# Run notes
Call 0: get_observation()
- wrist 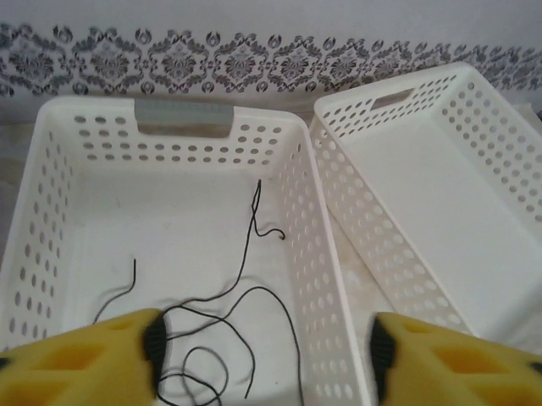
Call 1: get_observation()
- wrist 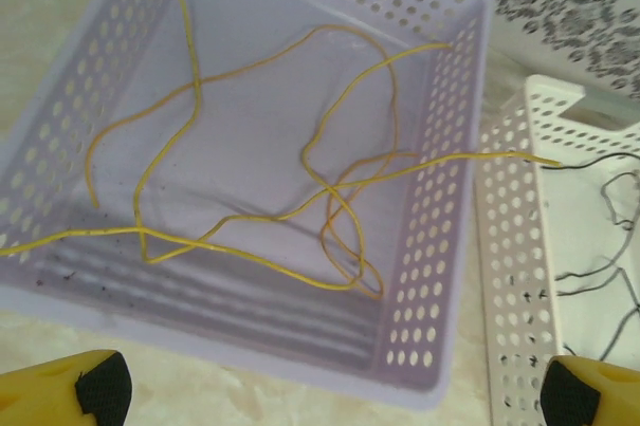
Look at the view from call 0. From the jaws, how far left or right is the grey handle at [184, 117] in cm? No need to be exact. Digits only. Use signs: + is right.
-7
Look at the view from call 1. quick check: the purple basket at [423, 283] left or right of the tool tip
right
